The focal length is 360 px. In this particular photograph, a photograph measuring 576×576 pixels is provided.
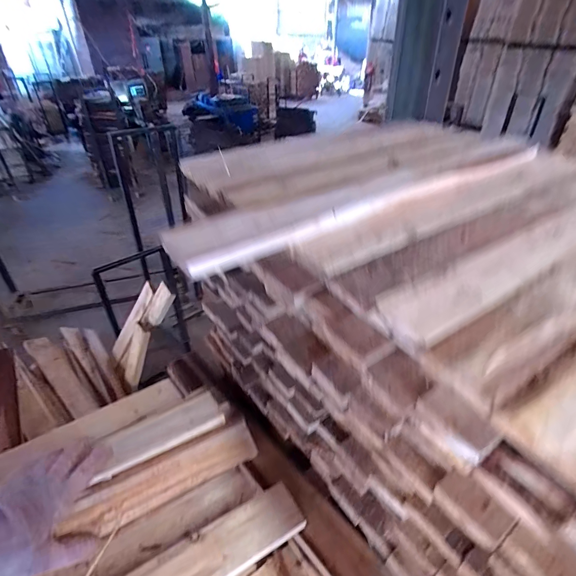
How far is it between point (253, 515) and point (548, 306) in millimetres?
422

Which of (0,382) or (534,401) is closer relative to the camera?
(534,401)

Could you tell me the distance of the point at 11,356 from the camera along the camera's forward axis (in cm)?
107.9

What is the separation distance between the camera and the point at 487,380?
0.705ft

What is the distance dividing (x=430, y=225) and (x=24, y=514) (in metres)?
0.535

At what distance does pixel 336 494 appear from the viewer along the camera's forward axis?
1.596 feet

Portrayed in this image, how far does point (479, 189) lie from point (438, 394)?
0.960ft

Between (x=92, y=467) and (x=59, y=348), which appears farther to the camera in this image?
(x=59, y=348)

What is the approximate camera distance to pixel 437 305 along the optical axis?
26.9 cm

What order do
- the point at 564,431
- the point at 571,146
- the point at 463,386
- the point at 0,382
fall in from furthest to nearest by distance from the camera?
1. the point at 571,146
2. the point at 0,382
3. the point at 463,386
4. the point at 564,431

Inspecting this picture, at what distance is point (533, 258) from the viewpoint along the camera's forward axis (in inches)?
12.57

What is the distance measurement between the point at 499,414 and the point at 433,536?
188 millimetres

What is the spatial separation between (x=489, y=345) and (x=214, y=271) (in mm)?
214

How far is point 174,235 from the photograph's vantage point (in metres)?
0.328

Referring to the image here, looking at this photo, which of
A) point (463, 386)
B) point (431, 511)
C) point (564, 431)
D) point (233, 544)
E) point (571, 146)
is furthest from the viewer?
point (571, 146)

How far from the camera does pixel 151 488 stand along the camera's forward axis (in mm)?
473

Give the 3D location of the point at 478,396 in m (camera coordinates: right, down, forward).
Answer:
(0.113, 0.064, 0.212)

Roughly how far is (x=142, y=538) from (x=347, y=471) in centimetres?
29.6

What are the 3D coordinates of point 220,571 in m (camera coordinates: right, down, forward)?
(-0.079, 0.330, 0.418)

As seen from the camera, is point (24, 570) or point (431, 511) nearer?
point (431, 511)

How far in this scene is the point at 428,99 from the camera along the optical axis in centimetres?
97.2

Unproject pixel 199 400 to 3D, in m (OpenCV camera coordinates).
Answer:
(-0.135, 0.173, 0.548)

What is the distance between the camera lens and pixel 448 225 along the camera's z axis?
14.86 inches
